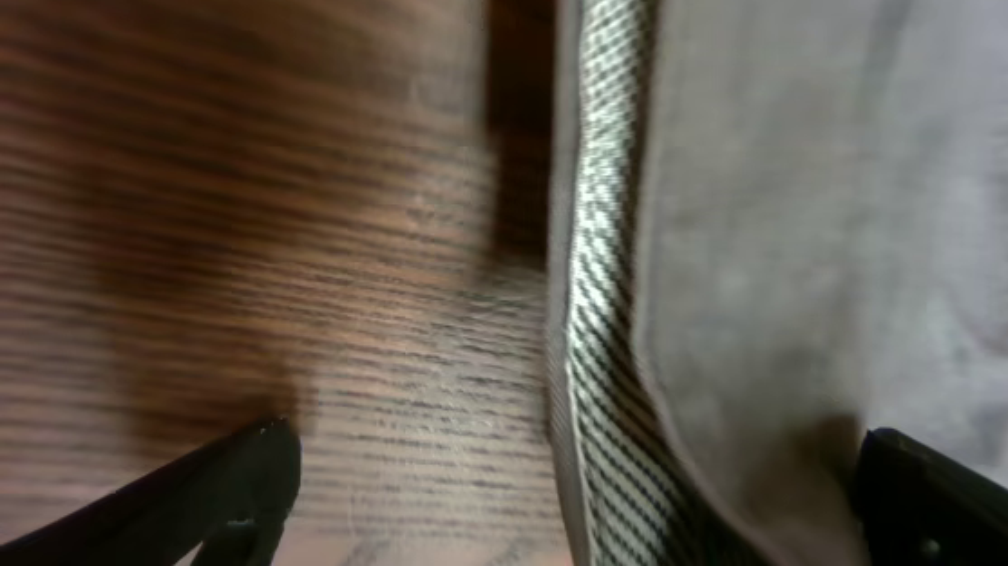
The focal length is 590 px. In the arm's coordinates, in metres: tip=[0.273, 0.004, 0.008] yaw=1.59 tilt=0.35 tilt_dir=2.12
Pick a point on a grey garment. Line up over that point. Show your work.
Grey garment: at (898, 270)
Spot straight below the gripper: (565, 430)
Offset right in the image ≈ 0.075 m
Offset up in the image ≈ 0.020 m
Image right, in the arm's axes = (cos(yaw), sin(yaw)) = (cos(1.59), sin(1.59)) = (-0.019, 1.000)
Image up, in the arm's axes = (-sin(yaw), cos(yaw)) = (-1.000, -0.019)
Move = offset right × image right + offset up × image up = 0.075 × (-0.019, 1.000) + 0.020 × (-1.000, -0.019) = (-0.021, 0.075) m
Goal = tip + move = (0.273, 0.004) + (-0.021, 0.075) = (0.252, 0.079) m
Length of the move = √((-0.021)² + 0.075²) = 0.078 m
Lined up before the move (within 0.02 m)? 0.078 ≥ 0.02, so no
